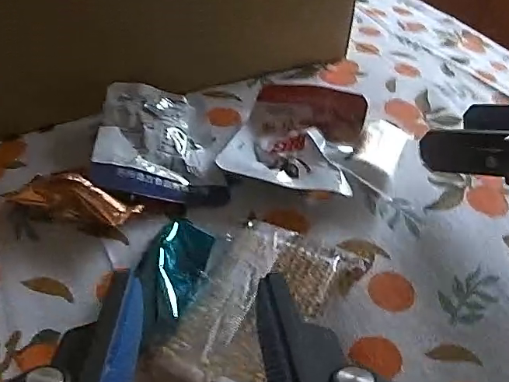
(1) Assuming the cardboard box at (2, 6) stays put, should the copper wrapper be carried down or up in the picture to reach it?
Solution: up
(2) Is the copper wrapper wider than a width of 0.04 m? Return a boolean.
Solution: false
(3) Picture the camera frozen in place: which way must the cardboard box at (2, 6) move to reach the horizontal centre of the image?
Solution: right
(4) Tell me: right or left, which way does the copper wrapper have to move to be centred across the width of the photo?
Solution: right
